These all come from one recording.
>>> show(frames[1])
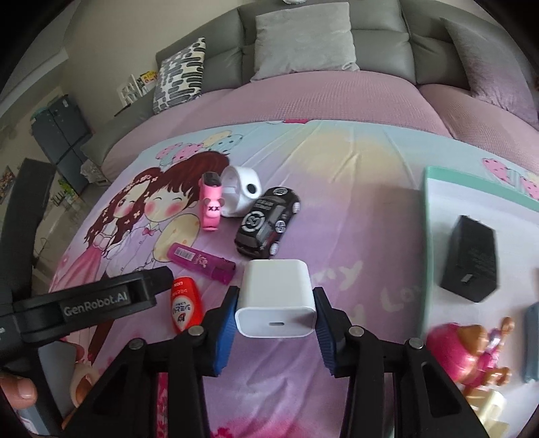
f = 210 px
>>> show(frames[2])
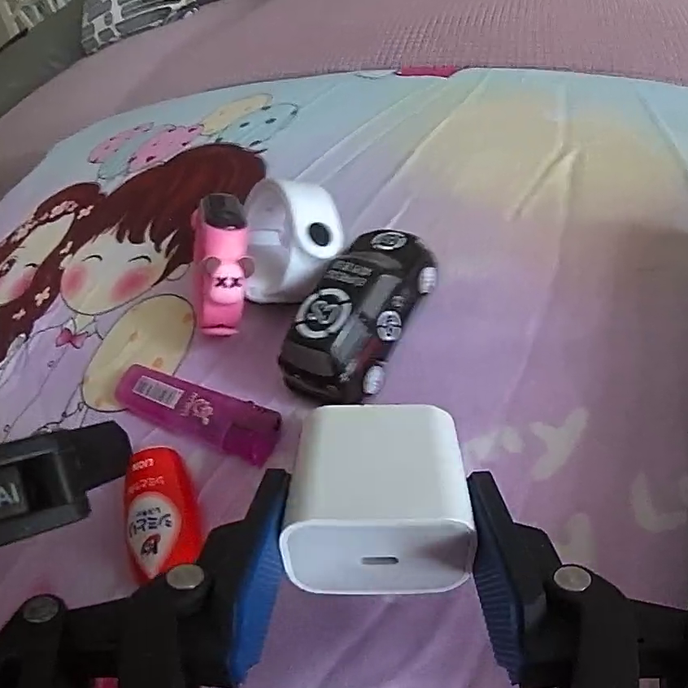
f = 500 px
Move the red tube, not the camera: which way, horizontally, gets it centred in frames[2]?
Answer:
right
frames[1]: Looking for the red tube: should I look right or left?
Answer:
left
